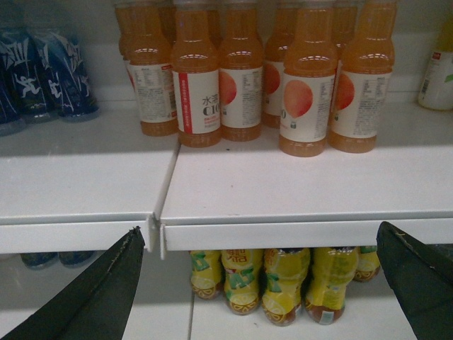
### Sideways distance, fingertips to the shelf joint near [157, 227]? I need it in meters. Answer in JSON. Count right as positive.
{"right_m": -0.082}

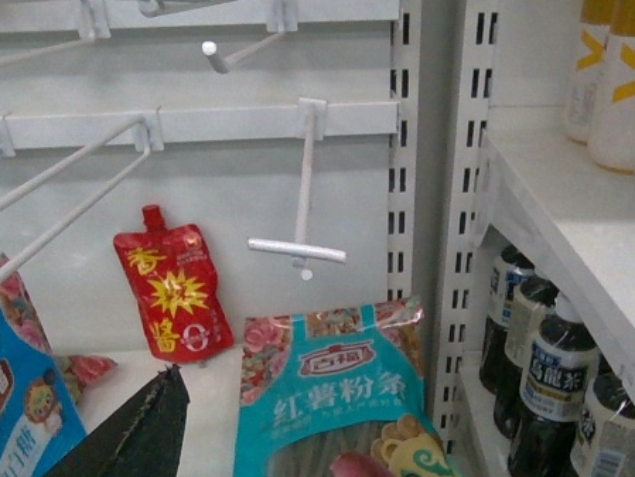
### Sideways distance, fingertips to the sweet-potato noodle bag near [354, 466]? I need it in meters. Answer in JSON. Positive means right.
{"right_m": -0.014}

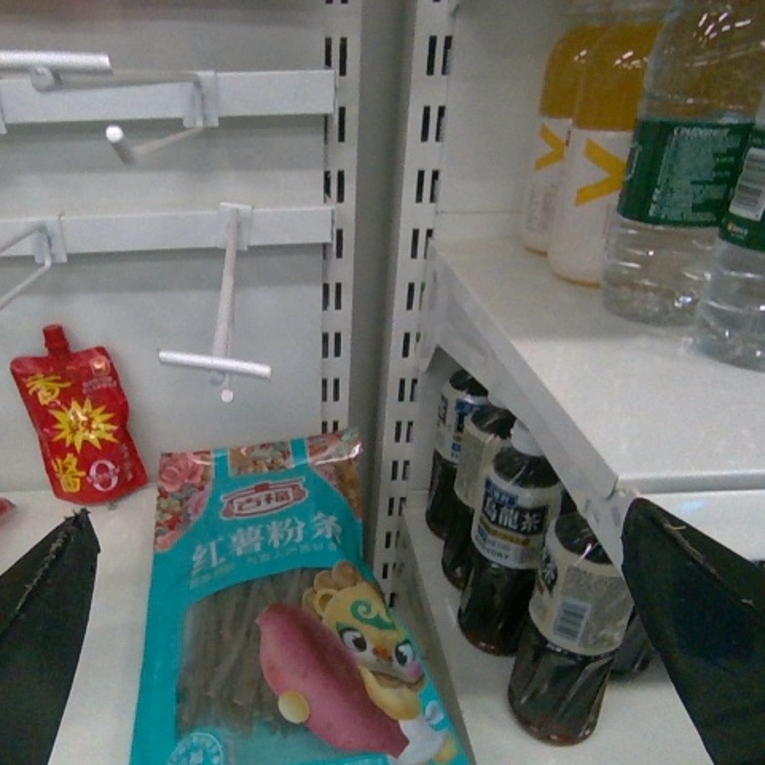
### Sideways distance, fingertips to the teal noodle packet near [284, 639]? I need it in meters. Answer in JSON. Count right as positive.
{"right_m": -0.015}

